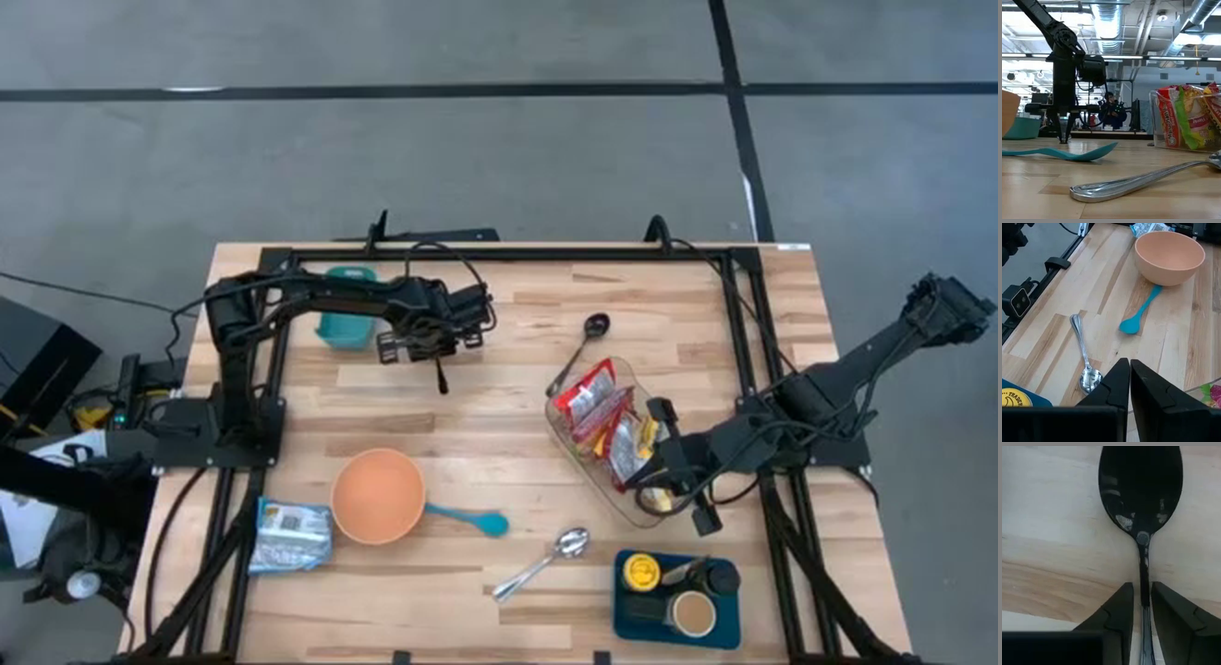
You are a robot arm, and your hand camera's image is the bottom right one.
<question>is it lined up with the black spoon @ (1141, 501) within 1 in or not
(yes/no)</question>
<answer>No</answer>
